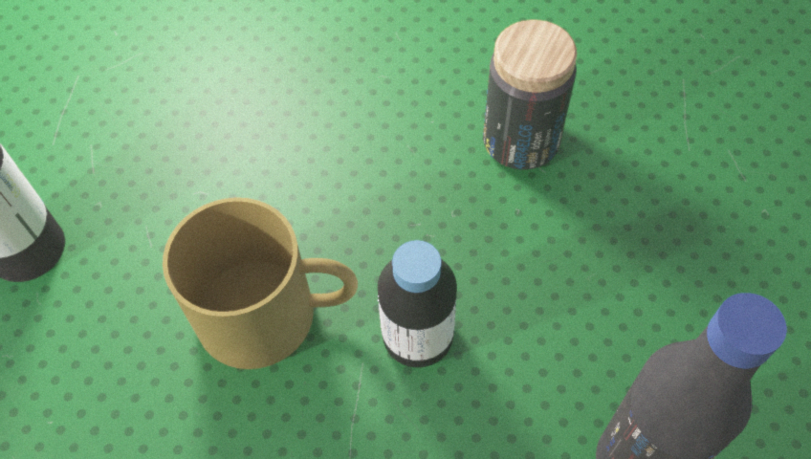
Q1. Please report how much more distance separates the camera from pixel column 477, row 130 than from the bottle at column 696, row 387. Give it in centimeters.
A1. 29.9

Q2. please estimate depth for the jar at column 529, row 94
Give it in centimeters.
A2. 62.1

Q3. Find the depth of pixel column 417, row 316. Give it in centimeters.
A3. 55.1

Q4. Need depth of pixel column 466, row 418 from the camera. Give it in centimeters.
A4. 60.3

